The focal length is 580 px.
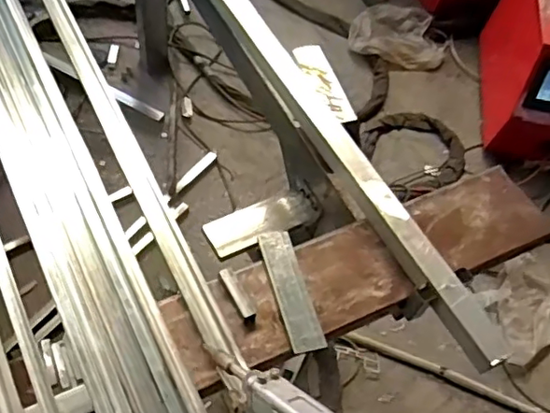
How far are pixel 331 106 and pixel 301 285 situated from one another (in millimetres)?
361

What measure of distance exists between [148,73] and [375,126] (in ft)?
2.526

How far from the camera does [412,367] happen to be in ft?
5.031

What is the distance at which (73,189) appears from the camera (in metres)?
0.839

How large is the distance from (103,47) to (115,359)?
4.968 ft

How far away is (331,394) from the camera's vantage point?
4.774 ft

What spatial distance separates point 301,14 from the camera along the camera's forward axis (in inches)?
88.58

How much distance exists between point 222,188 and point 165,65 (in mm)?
503

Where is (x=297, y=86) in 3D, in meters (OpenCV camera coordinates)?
(0.038, -0.218, 1.110)

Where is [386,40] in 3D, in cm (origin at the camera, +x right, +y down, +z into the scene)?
(38.1, -57.3, 215.8)

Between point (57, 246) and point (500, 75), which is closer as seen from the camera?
point (57, 246)

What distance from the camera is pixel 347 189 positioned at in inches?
40.20

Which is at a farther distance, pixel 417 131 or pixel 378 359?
pixel 417 131

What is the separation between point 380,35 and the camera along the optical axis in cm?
216.4

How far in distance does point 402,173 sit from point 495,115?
35.6 centimetres

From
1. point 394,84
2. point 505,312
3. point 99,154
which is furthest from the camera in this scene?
point 394,84

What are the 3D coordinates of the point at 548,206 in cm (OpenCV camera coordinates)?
(83.5, 0.5, 189.9)

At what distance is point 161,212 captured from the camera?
90.3cm

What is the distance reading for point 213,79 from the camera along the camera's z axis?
1971 millimetres

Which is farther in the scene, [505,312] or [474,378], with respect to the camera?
[505,312]

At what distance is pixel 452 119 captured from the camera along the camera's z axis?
209.2cm

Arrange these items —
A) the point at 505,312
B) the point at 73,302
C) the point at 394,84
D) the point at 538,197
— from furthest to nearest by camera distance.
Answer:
the point at 394,84, the point at 538,197, the point at 505,312, the point at 73,302

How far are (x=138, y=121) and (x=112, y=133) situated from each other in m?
0.921
